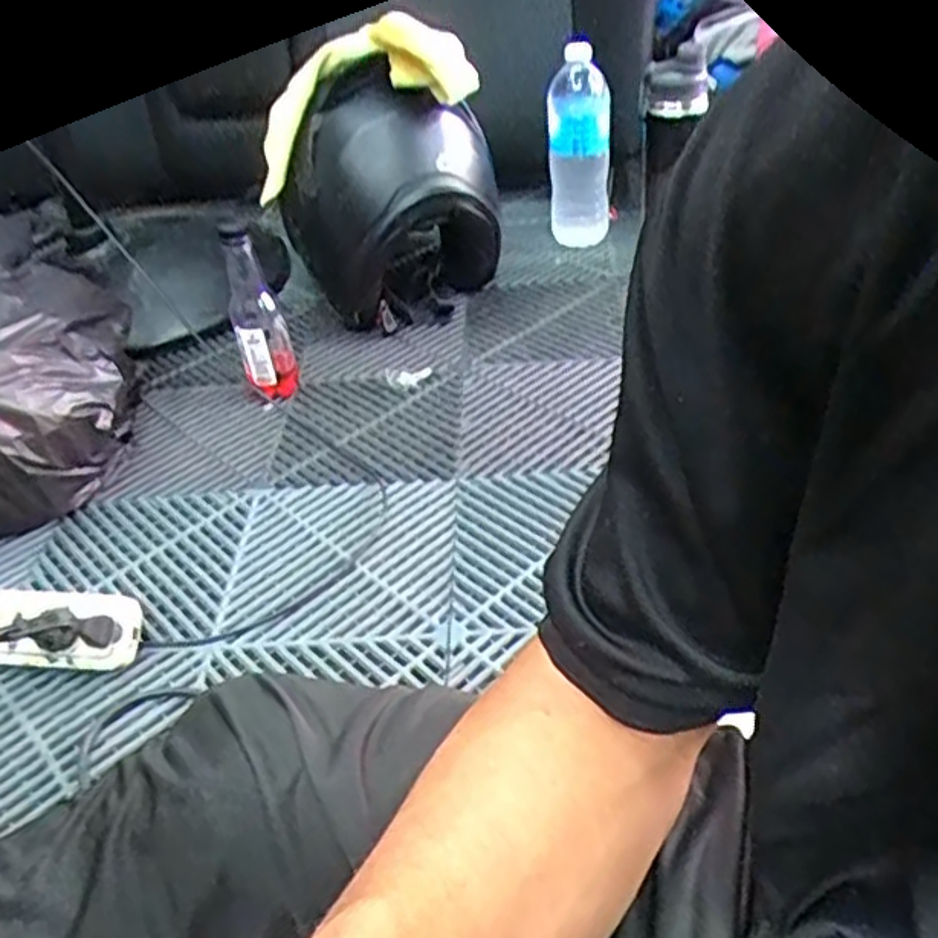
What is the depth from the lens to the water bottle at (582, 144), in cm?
115.9
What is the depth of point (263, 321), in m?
0.935
